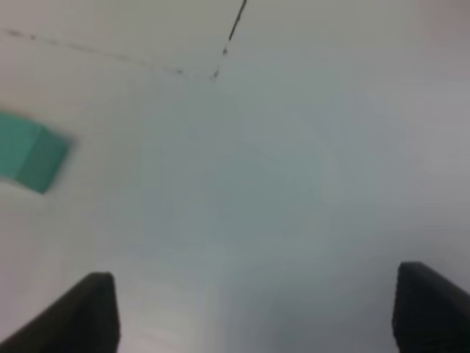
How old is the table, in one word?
Unknown
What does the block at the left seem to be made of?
Possibly painted wood or plastic
Tell me the along-axis distance from the gripper's tips to the teal cube @ [31, 154].
approx. 17.6 centimetres
Q: lateral offset of the teal cube @ [31, 154] from the end effector's fingertips.
12.8 centimetres left
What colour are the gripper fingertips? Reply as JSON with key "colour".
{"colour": "black"}
